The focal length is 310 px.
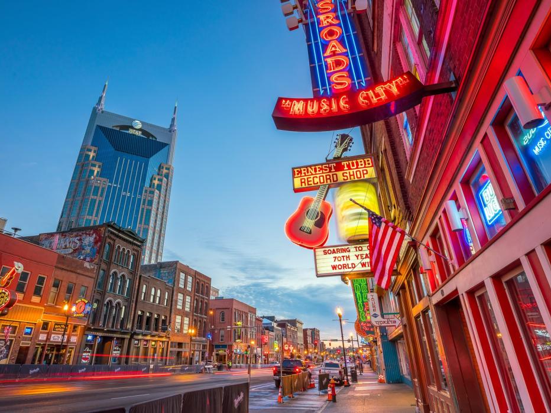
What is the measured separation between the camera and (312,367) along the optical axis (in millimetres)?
66104

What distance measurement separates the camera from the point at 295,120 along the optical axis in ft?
18.8

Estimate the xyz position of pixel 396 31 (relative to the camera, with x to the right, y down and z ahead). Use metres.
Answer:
(3.46, -5.04, 9.19)

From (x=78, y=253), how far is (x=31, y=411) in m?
32.7

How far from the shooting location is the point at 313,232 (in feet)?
38.9

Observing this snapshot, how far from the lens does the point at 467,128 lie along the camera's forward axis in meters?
5.12

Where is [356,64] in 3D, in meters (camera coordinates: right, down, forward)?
(3.17, -5.62, 12.53)

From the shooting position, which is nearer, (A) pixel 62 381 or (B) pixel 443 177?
(B) pixel 443 177

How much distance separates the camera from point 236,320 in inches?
2914

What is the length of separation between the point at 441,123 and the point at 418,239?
3.97 metres

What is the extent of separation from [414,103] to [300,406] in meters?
13.6

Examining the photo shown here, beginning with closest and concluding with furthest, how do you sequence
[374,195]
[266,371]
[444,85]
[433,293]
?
[444,85], [433,293], [374,195], [266,371]

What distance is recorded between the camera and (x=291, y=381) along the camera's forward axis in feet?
60.0

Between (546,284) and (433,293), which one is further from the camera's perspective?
(433,293)

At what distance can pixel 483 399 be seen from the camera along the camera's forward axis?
7.25 meters

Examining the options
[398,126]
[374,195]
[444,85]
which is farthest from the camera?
[374,195]

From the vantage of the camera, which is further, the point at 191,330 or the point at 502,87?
the point at 191,330

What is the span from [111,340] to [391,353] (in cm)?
3200

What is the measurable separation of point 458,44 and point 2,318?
113 ft

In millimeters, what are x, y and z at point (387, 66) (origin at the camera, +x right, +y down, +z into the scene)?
(3743, -4725, 10781)

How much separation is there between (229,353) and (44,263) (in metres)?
50.6

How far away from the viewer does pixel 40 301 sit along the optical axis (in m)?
28.1

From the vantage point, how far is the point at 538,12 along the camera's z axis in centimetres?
316
